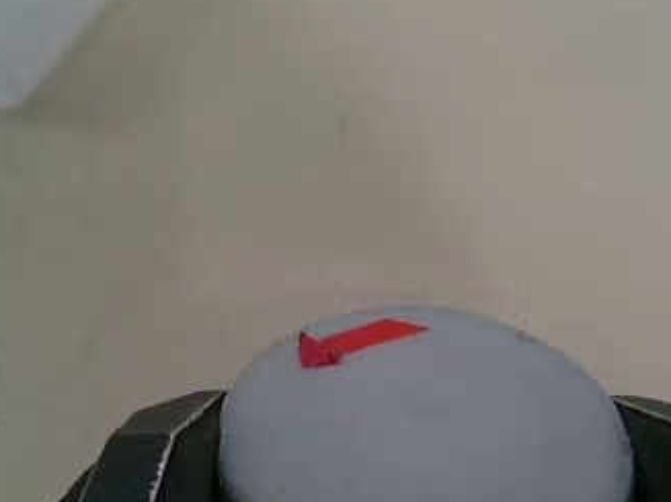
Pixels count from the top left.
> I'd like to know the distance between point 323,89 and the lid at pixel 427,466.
around 9.6 centimeters
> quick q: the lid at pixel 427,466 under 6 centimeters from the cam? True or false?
false
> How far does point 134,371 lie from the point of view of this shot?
around 12.6 centimeters
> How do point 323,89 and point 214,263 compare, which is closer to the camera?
point 214,263
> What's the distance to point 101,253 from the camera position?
around 13.8 centimeters
